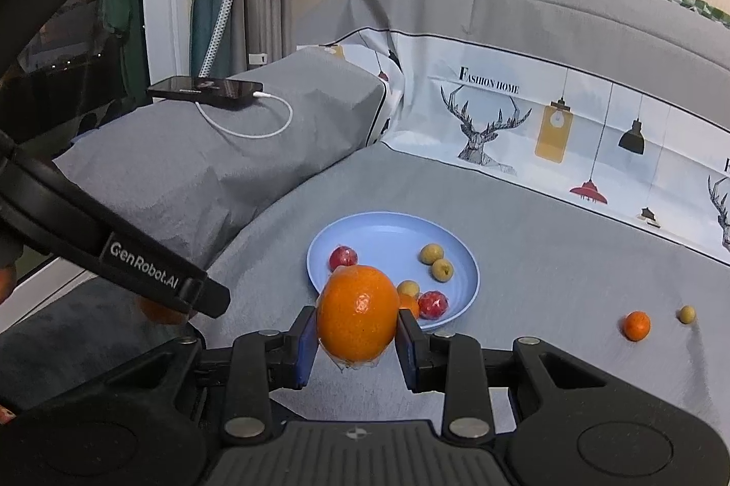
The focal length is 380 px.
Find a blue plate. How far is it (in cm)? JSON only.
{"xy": [378, 232], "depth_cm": 49.9}
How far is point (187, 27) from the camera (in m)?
0.935
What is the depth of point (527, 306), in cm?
41.4
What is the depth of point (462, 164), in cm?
70.7
